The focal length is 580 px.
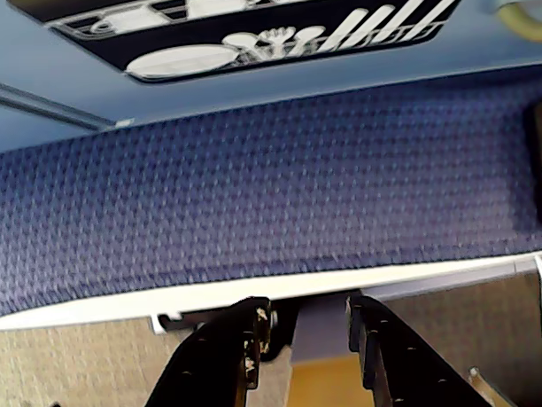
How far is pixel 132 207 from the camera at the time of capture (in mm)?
278

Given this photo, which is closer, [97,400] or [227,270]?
[227,270]

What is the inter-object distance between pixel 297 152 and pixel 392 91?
0.170ft

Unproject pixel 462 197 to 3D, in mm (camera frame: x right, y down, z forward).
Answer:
(90, -3, 268)

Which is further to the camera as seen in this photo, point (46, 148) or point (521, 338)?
point (521, 338)

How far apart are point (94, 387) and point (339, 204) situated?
0.664 meters

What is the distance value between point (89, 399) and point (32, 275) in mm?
601

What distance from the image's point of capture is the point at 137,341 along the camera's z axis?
797 mm

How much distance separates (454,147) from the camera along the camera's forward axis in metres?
0.264

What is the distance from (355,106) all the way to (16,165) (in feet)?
0.538

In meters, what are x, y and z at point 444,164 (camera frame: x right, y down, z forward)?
(0.081, -0.018, 0.266)

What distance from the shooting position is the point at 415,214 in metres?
0.271

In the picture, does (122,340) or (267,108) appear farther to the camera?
(122,340)

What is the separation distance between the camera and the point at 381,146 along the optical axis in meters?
0.267

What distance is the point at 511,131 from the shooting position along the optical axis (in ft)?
0.856

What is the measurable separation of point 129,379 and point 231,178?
2.036 feet

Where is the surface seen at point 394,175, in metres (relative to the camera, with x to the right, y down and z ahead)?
(0.058, -0.013, 0.269)

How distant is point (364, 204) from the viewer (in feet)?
0.892

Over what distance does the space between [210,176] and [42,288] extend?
10.4cm

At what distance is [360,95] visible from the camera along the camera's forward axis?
264mm

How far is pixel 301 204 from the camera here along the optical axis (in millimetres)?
274
